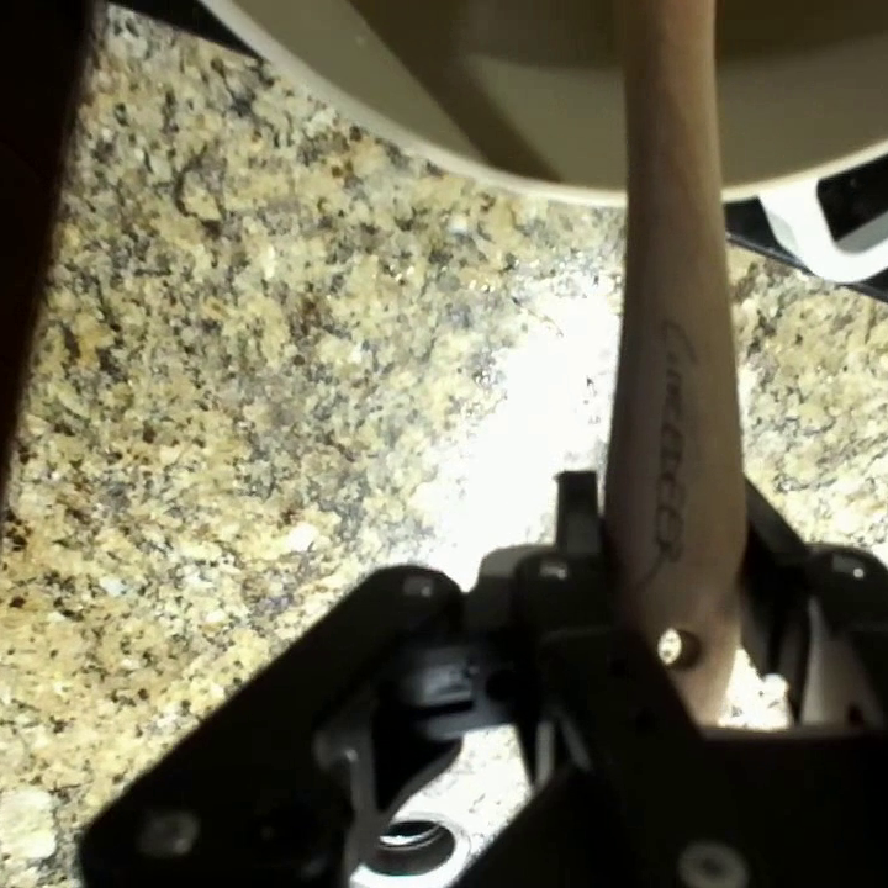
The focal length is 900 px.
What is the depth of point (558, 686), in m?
0.096
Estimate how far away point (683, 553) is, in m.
0.136
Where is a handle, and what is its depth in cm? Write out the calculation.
Location: (678, 358)
Opposite edges: (619, 361), (735, 361)
Size in the image = 735 - 619 = 116 px
Actual size ≈ 1.9 cm
Depth = focal length · actual size / size in the image = 900 · 1.9 / 116 = 14.7 cm
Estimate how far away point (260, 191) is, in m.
0.350
